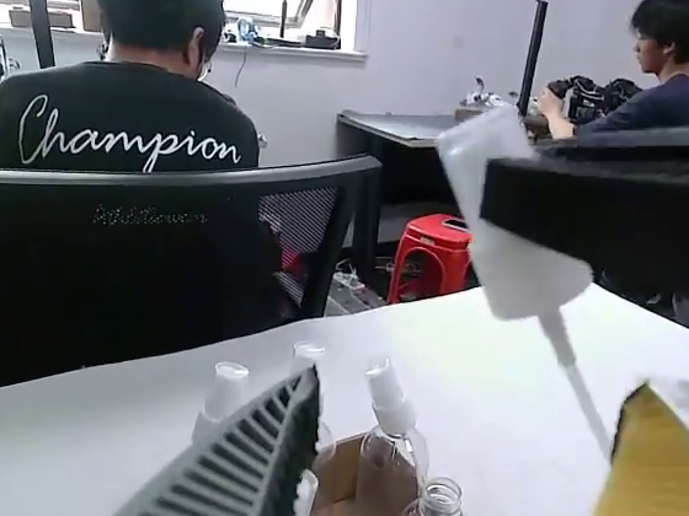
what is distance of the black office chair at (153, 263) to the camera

I'd estimate 59.7 cm.

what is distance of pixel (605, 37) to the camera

I'd estimate 282.3 cm.

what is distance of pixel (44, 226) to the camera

I'd estimate 51.8 cm.

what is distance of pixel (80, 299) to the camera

I'd estimate 60.1 cm.

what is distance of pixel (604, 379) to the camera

I'd estimate 56.9 cm.

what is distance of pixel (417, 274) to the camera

I'd estimate 203.5 cm.

